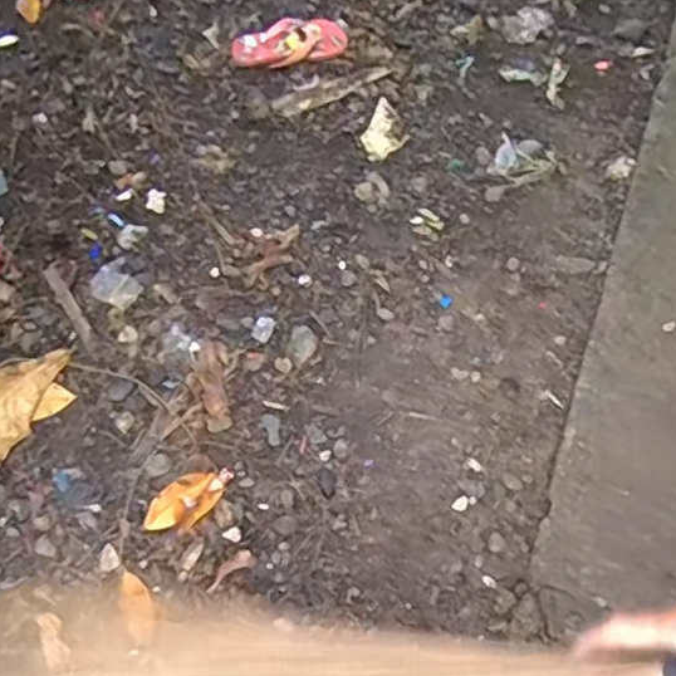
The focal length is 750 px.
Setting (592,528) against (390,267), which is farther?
(390,267)

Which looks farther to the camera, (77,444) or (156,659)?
(77,444)

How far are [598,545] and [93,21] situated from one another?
1.30 m

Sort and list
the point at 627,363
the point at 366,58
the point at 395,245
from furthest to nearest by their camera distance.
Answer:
the point at 366,58
the point at 395,245
the point at 627,363

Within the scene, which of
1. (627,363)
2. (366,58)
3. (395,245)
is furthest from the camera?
(366,58)

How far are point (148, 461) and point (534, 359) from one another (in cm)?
62.1

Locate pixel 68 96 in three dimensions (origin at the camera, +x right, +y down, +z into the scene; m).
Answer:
(-0.499, -0.447, 1.393)

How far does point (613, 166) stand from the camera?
130.1 cm

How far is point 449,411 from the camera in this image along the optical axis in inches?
45.49

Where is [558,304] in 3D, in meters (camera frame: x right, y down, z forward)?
(0.355, -0.053, 1.218)

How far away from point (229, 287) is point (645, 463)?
0.70 m

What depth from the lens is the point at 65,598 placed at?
1076 millimetres

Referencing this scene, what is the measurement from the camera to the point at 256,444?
3.770 feet

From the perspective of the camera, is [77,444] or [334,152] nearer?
[77,444]

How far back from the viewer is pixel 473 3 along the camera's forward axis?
1.46 m

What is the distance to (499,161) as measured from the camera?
132.5 centimetres

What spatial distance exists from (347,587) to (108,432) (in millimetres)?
443

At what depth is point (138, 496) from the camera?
1.12m

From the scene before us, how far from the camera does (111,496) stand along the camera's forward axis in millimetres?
1122

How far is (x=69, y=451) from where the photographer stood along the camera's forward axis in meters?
1.17

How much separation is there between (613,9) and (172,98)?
2.766 feet

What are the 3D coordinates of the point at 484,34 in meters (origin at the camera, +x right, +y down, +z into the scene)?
(0.275, -0.569, 1.433)

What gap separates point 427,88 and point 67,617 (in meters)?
1.08
